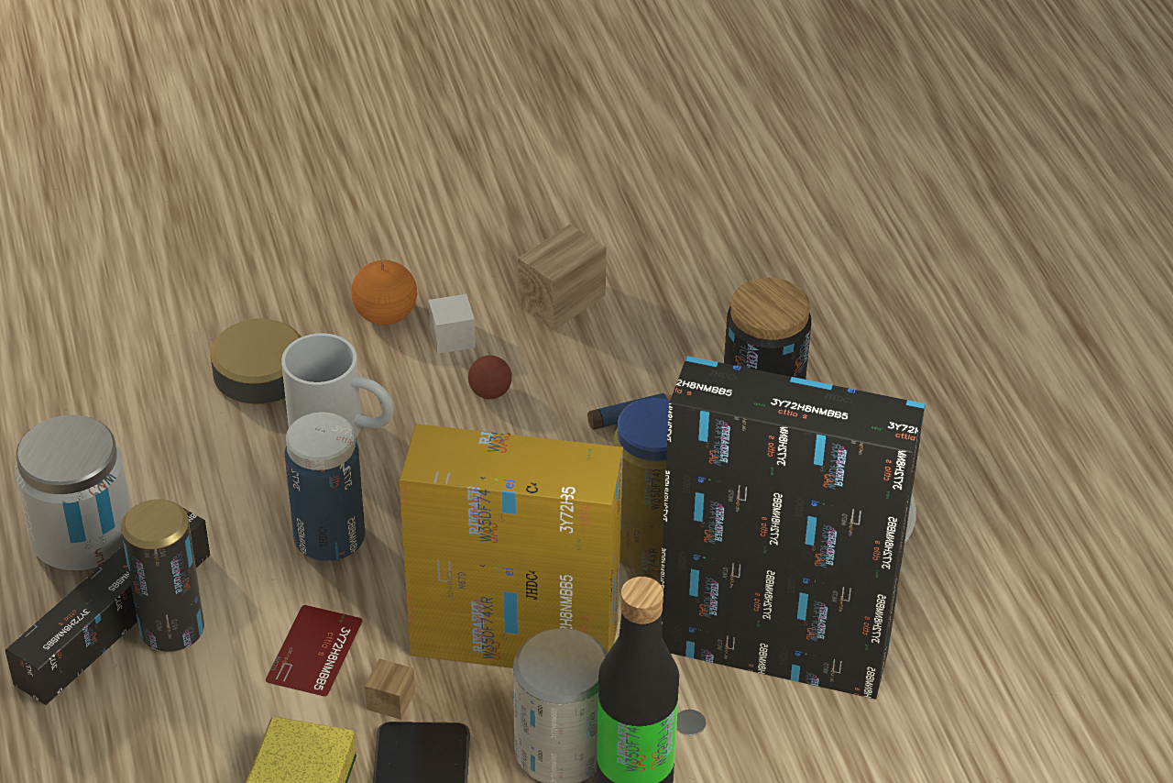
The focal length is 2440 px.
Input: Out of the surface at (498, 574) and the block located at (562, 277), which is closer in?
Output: surface at (498, 574)
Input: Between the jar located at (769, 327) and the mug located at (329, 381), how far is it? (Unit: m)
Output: 0.38
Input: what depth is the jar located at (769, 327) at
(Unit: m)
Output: 2.11
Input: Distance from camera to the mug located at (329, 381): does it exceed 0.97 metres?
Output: yes
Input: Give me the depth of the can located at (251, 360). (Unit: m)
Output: 2.20
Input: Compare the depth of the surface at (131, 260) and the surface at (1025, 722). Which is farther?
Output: surface at (131, 260)
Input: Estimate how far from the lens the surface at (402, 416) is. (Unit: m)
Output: 2.20
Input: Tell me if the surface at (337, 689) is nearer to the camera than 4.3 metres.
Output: yes
